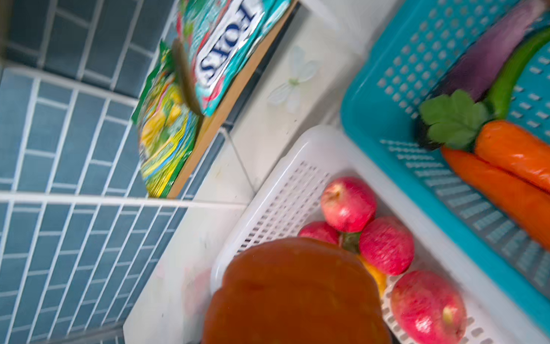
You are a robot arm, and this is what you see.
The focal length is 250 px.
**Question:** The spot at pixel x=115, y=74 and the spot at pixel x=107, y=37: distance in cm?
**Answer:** 5.2cm

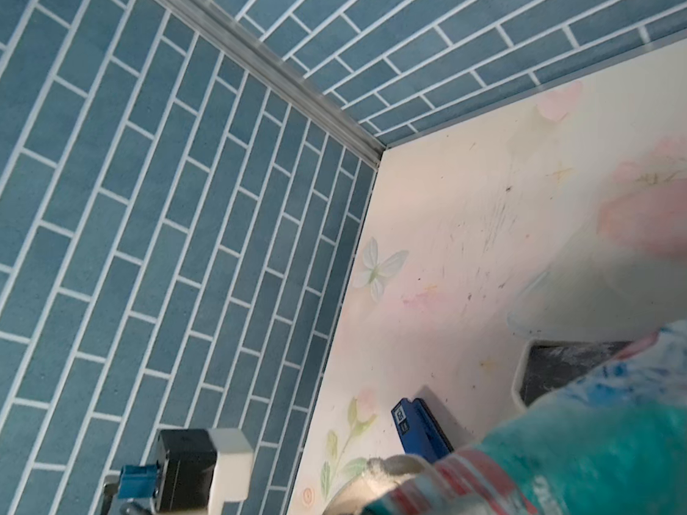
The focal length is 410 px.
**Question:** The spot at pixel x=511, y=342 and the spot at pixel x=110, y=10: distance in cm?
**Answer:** 62.2cm

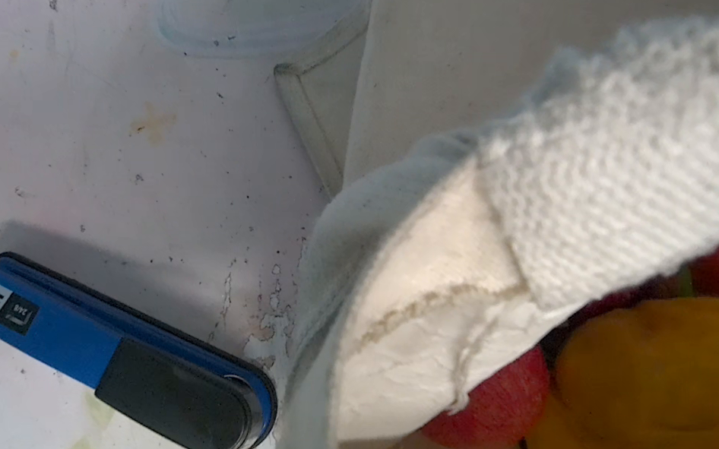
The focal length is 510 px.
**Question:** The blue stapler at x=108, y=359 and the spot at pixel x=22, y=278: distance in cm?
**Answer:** 6.0cm

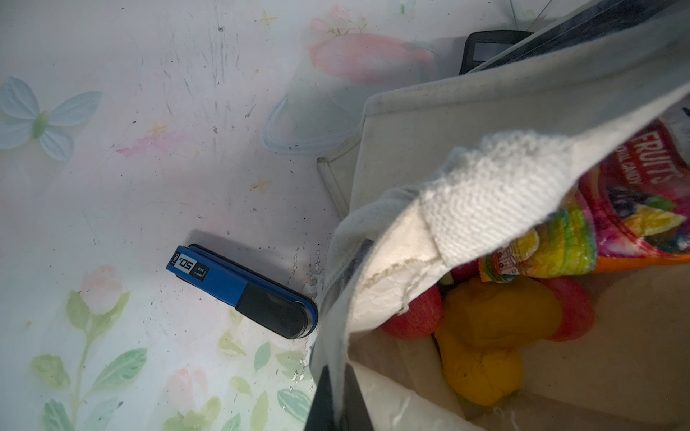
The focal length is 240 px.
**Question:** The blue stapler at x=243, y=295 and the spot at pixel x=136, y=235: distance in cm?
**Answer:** 15.3cm

